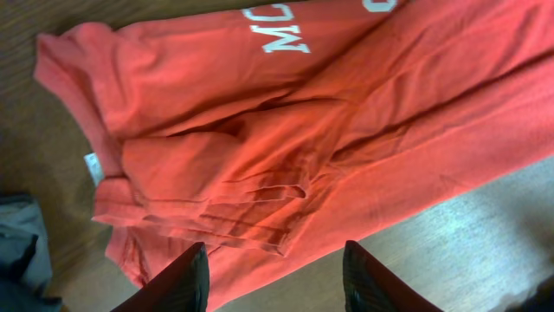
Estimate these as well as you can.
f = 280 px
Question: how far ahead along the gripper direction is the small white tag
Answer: ~0.158 m.

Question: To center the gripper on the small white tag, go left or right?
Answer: Left.

